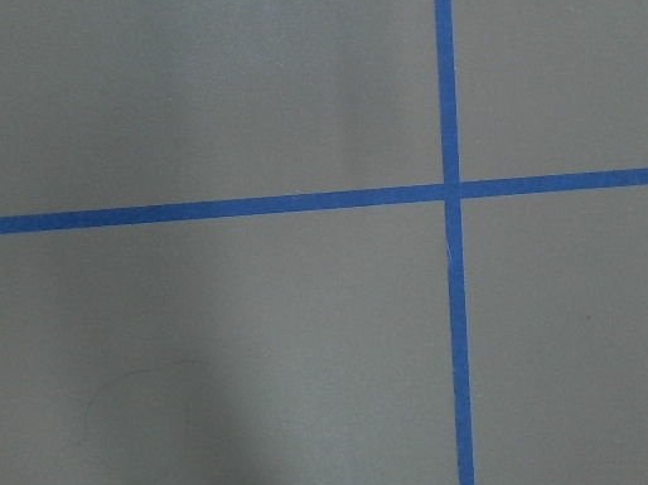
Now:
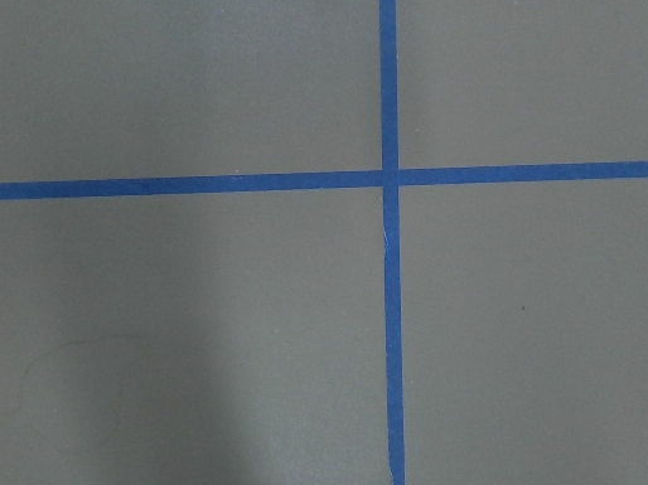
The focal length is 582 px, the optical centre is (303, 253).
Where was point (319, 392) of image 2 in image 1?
[386, 411]
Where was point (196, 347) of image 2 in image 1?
[260, 370]
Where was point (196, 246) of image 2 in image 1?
[257, 268]
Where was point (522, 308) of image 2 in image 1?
[588, 317]
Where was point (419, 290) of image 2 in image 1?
[483, 304]
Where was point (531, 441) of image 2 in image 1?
[600, 451]
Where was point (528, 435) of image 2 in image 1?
[598, 445]
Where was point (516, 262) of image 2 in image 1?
[580, 271]
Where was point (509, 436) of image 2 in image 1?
[579, 447]
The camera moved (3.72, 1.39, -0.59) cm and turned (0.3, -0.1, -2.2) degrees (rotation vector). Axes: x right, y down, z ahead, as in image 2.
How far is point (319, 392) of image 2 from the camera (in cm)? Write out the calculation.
In image 1: (386, 411)
Lens distortion: small
Without the rotation = (386, 411) rotated by (-0.3, 0.1, 2.2) degrees = (381, 417)
Disparity in x = 381 - 319 = 62 px
Pixels from centre = 381 - 303 = 78 px
Depth = (focal length × move right - pixels from centre × move ahead) / disparity = (582 × 3.72 - 78 × (-0.59)) / 62 = (2165.04 - (-46.02)) / 62 = 2211.06 / 62 = 35.7 cm
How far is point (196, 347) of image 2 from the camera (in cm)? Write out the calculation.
In image 1: (260, 370)
Lens distortion: small
Without the rotation = (260, 370) rotated by (-0.3, 0.1, 2.2) degrees = (256, 371)
Disparity in x = 256 - 196 = 60 px
Pixels from centre = 256 - 303 = -47 px
Depth = (focal length × move right - pixels from centre × move ahead) / disparity = (582 × 3.72 - (-47) × (-0.59)) / 60 = (2165.04 - 27.73) / 60 = 2137.31 / 60 = 35.6 cm
